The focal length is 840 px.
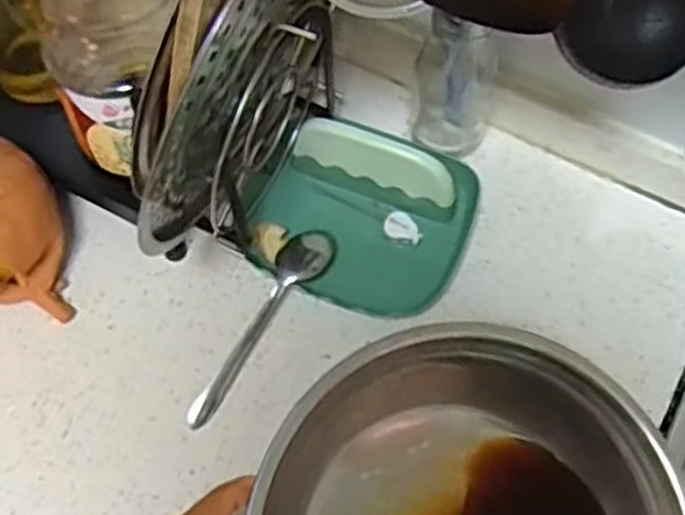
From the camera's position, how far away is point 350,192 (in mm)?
650

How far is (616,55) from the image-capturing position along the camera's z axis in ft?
1.47

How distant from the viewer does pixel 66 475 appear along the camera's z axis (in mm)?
547

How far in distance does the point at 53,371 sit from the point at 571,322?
0.36 m

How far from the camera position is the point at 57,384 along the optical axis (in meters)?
0.58

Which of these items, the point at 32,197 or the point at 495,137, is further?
the point at 495,137

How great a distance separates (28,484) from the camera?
1.782 feet

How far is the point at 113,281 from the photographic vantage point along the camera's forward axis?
2.005 ft

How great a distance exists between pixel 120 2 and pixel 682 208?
0.43m

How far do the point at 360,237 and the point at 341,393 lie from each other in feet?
0.60

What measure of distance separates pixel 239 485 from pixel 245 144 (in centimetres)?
22.4

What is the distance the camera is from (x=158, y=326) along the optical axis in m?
0.60

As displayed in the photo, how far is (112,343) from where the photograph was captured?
591mm

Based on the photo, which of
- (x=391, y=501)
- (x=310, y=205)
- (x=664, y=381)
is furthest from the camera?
(x=310, y=205)

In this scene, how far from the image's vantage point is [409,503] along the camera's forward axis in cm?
52.0

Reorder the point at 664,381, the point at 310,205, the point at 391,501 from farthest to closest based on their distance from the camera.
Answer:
the point at 310,205 → the point at 664,381 → the point at 391,501

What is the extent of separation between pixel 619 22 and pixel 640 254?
0.755 feet

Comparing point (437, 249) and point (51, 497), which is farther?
point (437, 249)

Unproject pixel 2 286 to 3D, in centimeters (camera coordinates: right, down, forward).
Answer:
(-22.9, 2.0, 57.2)

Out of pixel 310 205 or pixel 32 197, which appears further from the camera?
pixel 310 205

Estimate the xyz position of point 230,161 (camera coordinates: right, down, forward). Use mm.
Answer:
(-71, -61, 539)

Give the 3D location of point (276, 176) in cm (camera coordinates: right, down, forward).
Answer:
(-5.0, -6.2, 64.6)

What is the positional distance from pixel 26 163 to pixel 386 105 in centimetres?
27.9
